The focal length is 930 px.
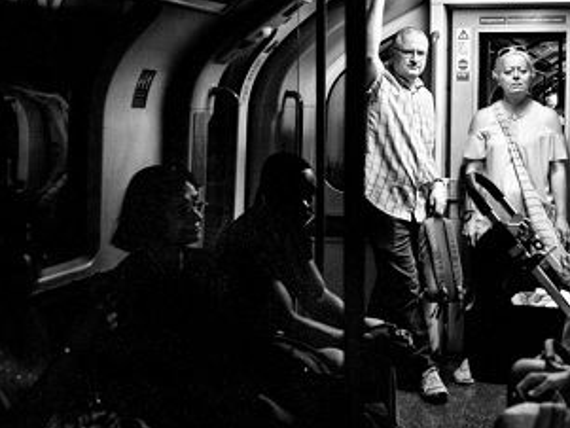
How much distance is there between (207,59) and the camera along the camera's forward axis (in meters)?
4.47

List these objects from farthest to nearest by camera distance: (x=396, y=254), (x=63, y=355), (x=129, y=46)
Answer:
1. (x=396, y=254)
2. (x=129, y=46)
3. (x=63, y=355)

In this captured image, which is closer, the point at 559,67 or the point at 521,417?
the point at 521,417

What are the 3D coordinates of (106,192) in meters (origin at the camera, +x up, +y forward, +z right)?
(0.07, 3.02, -0.56)

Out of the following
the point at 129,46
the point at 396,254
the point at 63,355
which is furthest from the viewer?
the point at 396,254

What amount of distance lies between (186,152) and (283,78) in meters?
1.56

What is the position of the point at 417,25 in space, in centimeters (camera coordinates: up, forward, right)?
(134, 654, 94)

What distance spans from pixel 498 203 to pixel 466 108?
3.42 ft

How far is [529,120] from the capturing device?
20.3 ft

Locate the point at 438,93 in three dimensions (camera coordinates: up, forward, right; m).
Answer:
(0.85, 6.49, 1.08)

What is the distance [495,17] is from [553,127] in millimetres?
924

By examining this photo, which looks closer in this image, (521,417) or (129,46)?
(521,417)

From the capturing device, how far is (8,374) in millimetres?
2338

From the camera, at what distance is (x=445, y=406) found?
5413mm

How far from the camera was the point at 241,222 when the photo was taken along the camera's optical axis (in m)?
3.40

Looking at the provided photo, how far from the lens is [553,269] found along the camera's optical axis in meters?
3.80

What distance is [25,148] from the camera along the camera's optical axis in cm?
261

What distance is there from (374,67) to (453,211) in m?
1.34

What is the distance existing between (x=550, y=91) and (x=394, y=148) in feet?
4.81

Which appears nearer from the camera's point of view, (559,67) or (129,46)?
(129,46)

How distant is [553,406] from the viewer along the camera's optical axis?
8.67ft

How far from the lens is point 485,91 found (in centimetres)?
649

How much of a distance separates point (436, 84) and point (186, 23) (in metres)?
2.77
